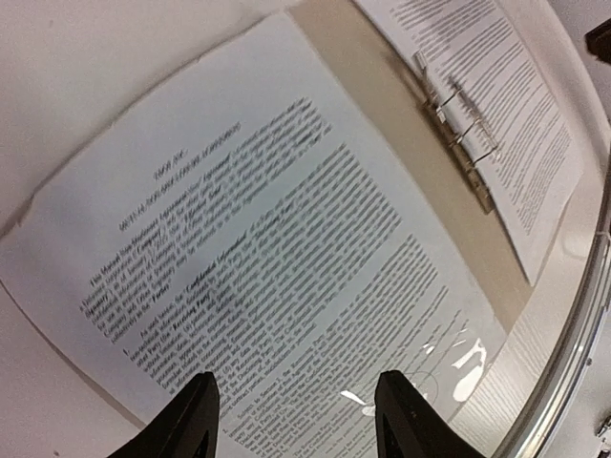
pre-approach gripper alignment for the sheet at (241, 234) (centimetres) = 2.7 left, then 1.5 up
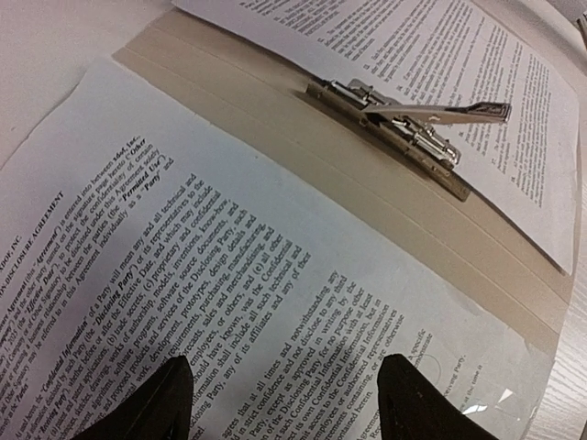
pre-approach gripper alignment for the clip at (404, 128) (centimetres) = 5.8 right, then 6.5 up
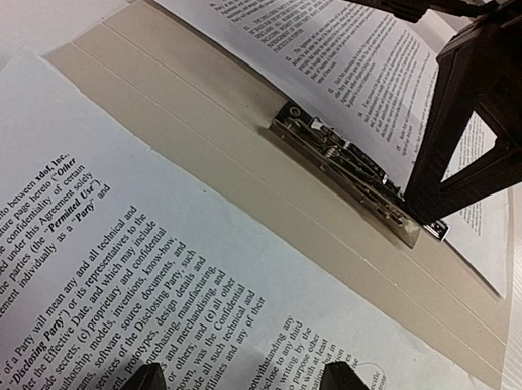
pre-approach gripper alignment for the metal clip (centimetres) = 5.0 right, then 3.7 up
